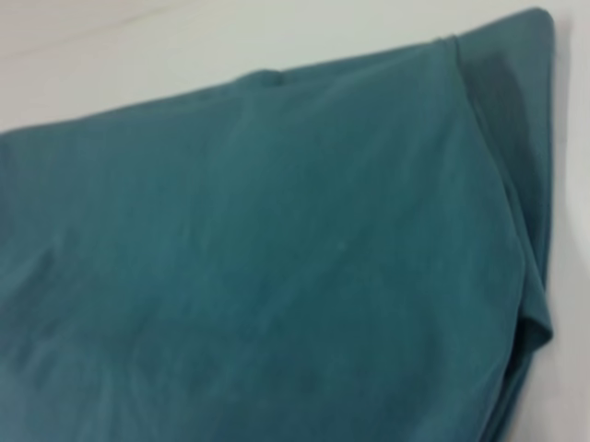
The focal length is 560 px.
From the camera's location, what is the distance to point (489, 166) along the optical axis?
0.863 feet

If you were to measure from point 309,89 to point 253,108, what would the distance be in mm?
38

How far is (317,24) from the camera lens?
0.364 metres

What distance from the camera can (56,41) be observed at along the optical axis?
20.61 inches

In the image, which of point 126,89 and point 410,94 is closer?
point 410,94

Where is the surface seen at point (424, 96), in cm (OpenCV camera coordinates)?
(6.6, -6.7, 29.8)

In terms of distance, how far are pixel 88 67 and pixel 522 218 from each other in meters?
0.378

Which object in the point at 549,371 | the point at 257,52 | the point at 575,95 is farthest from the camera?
the point at 257,52

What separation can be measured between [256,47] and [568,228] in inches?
9.35

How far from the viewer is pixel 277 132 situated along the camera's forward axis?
32.6 centimetres

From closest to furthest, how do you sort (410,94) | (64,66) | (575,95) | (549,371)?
(549,371) < (575,95) < (410,94) < (64,66)

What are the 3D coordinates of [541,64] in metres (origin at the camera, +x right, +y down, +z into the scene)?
(0.118, -0.077, 0.277)

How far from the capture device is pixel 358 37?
1.118ft

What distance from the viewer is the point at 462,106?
0.285m

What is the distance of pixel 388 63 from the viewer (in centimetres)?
32.0

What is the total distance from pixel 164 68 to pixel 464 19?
222 millimetres

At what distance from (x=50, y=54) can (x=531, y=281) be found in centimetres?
46.7

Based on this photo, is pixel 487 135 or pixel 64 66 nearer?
pixel 487 135

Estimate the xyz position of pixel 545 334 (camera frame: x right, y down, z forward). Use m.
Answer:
(0.095, 0.044, 0.220)

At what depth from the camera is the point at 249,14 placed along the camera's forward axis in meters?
0.405

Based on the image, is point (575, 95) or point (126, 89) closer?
point (575, 95)

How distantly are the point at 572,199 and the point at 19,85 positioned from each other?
476mm

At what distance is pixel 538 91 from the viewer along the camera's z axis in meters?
0.271
